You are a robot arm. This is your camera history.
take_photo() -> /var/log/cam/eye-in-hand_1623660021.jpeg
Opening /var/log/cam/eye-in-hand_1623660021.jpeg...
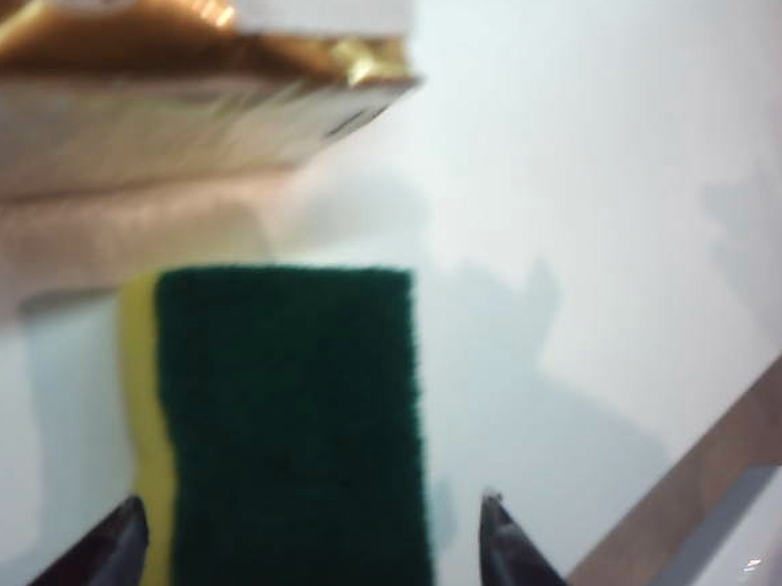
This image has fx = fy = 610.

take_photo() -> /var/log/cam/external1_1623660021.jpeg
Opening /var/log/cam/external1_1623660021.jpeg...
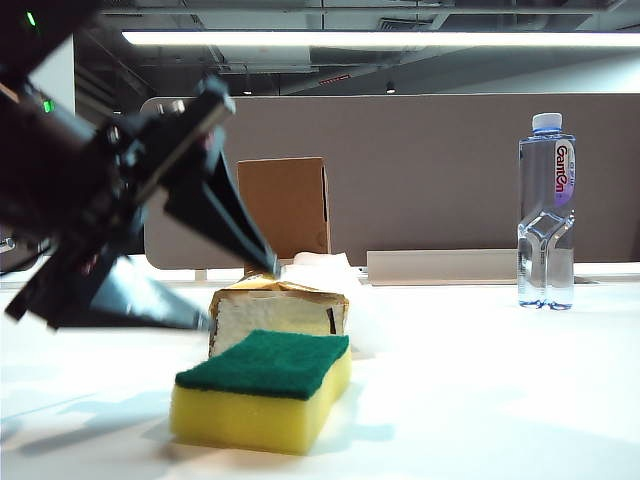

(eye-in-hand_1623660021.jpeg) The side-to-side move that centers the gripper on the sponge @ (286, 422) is 1.0 cm left.
